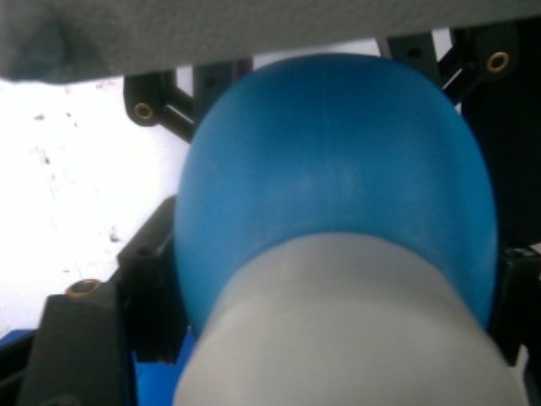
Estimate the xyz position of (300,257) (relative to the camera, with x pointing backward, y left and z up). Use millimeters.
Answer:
(-64, -5, -10)

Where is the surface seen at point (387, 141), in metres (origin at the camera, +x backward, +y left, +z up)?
(-0.075, -0.024, 0.013)

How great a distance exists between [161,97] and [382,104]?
6.7cm

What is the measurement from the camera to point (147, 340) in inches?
3.58

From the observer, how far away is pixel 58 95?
25.9 centimetres

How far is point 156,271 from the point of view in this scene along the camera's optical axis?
0.289 ft

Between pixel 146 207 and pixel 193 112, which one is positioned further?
pixel 146 207

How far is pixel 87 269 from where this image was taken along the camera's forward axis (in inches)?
11.97

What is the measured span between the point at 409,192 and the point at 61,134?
0.883 ft

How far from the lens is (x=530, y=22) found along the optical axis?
12.63 inches

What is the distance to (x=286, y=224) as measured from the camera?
0.239 ft

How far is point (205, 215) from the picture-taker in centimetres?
8.2

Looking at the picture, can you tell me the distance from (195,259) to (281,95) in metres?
0.041

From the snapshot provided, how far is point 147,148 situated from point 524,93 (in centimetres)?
33.0

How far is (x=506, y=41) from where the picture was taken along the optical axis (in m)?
0.089

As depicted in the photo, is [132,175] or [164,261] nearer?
[164,261]
